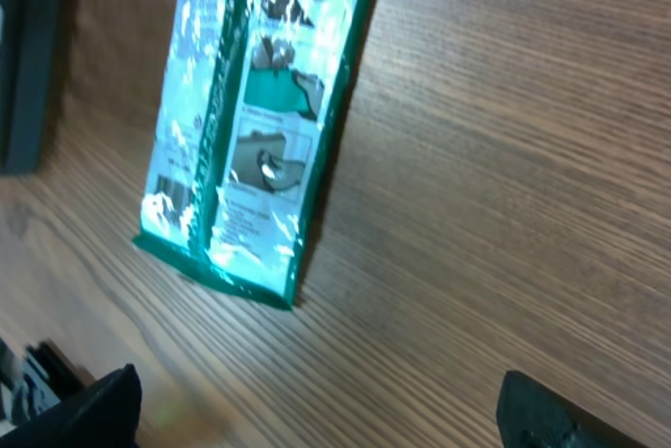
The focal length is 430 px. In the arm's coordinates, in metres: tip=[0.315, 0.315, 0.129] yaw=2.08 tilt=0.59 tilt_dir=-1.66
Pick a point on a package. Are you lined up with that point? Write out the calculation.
Package: at (263, 53)
Going straight down, the gripper lands at: (453, 279)
Error right in the picture ≈ -0.106 m
Error up in the picture ≈ 0.121 m
Picture right, in the arm's axes = (cos(yaw), sin(yaw)) = (cos(2.08), sin(2.08)) = (-0.487, 0.873)
Picture up, in the arm's axes = (-sin(yaw), cos(yaw)) = (-0.873, -0.487)
Move = error right × picture right + error up × picture up = -0.106 × (-0.487, 0.873) + 0.121 × (-0.873, -0.487) = (-0.054, -0.151) m
New position = tip + move = (0.315, 0.315) + (-0.054, -0.151) = (0.261, 0.164) m
Distance to move = √((-0.054)² + (-0.151)²) = 0.160 m
Lined up (within 0.02 m)? 0.160 ≥ 0.02, so no
